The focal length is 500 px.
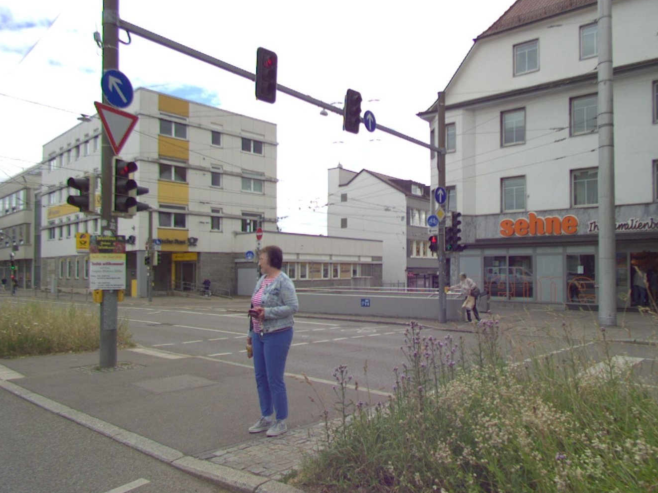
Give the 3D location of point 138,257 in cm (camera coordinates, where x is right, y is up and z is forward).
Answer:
(-1550, -90, 4185)

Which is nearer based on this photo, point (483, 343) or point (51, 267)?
point (483, 343)

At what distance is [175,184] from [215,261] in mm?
6705

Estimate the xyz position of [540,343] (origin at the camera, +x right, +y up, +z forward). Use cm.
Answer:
(502, -223, 1144)

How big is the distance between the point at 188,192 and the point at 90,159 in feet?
37.6

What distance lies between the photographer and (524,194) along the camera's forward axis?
26338 millimetres

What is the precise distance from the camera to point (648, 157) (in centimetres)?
1825

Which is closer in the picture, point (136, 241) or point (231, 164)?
point (136, 241)

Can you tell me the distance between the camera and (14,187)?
209ft

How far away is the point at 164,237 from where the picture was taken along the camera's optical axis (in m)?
38.2

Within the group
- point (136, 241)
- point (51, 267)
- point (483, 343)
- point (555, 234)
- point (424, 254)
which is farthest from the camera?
point (424, 254)

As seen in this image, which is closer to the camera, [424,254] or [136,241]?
[136,241]

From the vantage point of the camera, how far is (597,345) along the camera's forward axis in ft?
35.8

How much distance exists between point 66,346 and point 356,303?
37.4 feet

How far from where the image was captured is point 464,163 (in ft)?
75.1

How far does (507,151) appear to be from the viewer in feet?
72.0

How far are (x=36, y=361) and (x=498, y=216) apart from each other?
1871 centimetres

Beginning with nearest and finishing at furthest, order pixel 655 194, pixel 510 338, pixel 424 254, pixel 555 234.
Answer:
pixel 510 338, pixel 655 194, pixel 555 234, pixel 424 254

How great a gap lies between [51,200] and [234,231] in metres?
23.6

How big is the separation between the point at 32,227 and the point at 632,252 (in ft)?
203

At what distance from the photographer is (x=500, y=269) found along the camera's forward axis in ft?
101

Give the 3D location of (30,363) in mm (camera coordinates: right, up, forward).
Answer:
(-4814, -1848, 8371)

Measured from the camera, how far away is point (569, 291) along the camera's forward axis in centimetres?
1983
